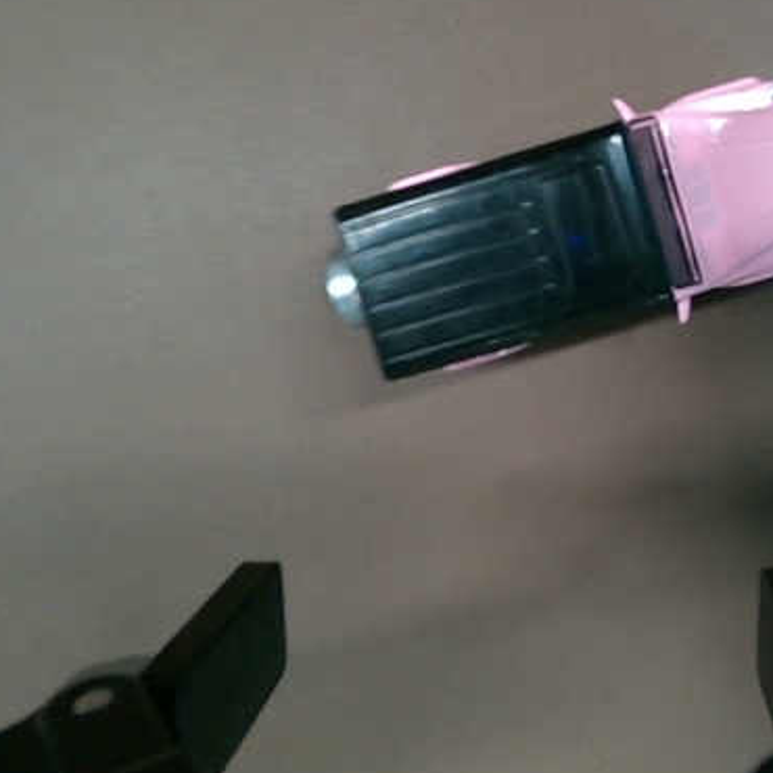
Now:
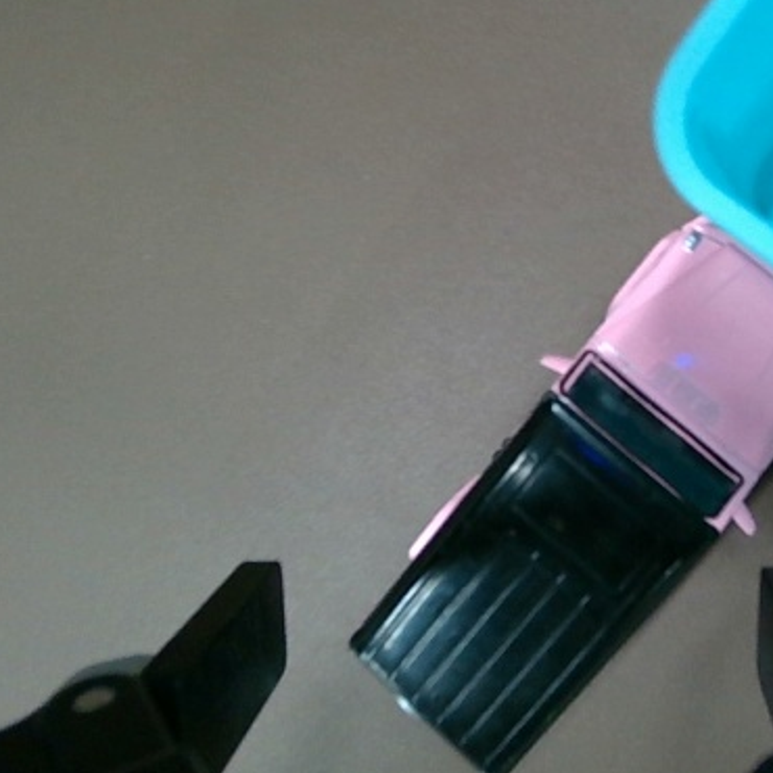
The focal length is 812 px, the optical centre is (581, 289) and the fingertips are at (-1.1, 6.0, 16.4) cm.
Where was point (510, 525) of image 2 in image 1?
[530, 197]
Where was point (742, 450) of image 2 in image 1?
[712, 262]
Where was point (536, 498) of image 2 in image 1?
[563, 190]
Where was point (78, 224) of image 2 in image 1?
out of view
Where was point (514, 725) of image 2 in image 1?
[431, 346]
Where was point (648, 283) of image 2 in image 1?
[721, 100]
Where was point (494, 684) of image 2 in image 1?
[436, 306]
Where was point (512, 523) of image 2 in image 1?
[533, 197]
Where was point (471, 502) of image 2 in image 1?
[507, 162]
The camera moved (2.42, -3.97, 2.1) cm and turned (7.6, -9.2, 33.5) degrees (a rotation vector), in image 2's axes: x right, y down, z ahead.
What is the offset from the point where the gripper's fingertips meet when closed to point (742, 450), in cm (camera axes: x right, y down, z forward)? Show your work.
Match in image 1: (712, 262)
Lens distortion: small
Without the rotation = (712, 262) rotated by (-7.6, 9.2, -33.5) degrees = (835, 257)
Parallax in y = 257 − 450 = -193 px
Pixels from centre = 257 − 289 = -32 px
Depth = (focal length × move down − pixels from centre × move ahead) / parallax = (812 × (-3.97) − (-32) × 2.1) / (-193) = (-3223.64 − (-67.2)) / (-193) = -3156.44 / (-193) = 16.4 cm
Right of the camera = (x − centre x) × depth / focal length = (742 − 581) × 16.4 / 812 = 3.3 cm
Down from the camera = (y − centre y) × depth / focal length = (450 − 289) × 16.4 / 812 = 3.3 cm
Offset = (right, down, depth) − fingertips = (3.3, 3.3, 16.4) − (-1.1, 6.0, 16.4) = (4.4, -2.7, 0.0) cm
Between the fingers? no
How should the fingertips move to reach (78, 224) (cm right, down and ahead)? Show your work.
Match in image 1: out of view, so can't triangulate
Depth by eye ≈ 22.2 cm
Right of the camera = (x − centre x) × depth / focal length = (78 − 581) × 22.2 / 812 = -13.8 cm
Down from the camera = (y − centre y) × depth / focal length = (224 − 289) × 22.2 / 812 = -1.8 cm
Offset = (right, down, depth) − fingertips = (-13.8, -1.8, 22.2) − (-1.1, 6.0, 16.4) = (-12.7, -7.8, 5.8) cm
Between the fingers? no
